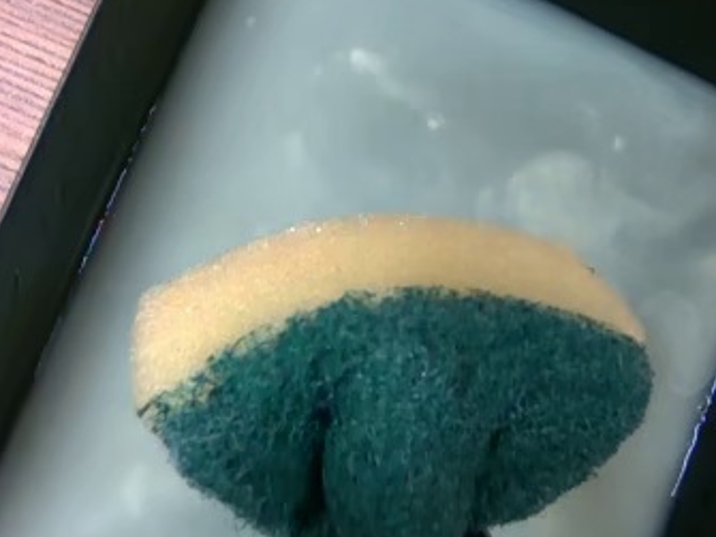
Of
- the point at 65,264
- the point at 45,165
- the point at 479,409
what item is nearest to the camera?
the point at 479,409

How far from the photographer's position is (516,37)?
193mm

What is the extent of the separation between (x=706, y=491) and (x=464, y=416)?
0.456ft

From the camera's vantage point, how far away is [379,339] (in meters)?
0.073

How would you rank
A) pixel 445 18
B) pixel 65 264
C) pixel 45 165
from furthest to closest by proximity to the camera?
1. pixel 445 18
2. pixel 65 264
3. pixel 45 165

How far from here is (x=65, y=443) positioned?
17.6 cm

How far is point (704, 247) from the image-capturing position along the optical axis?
7.63 inches

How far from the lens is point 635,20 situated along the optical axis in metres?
0.187

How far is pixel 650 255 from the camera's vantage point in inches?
7.57

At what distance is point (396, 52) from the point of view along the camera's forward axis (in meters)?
0.190

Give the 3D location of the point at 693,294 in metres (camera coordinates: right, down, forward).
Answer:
(0.097, 0.007, 0.193)

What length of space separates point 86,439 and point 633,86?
0.176 m

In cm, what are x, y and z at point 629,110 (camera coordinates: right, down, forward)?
(7.8, -4.5, 19.5)

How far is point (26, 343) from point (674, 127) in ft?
0.593

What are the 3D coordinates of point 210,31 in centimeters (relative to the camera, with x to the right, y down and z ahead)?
(-3.8, -6.2, 18.6)

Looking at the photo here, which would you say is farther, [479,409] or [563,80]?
[563,80]

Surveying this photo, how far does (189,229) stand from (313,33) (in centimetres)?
6.2

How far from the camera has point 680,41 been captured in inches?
7.36

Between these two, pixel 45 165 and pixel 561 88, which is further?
pixel 561 88

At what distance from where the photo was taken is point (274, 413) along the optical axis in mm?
75

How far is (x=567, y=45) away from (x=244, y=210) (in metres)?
0.101

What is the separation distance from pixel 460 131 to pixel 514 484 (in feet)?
0.417

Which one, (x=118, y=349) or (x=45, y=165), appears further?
(x=118, y=349)
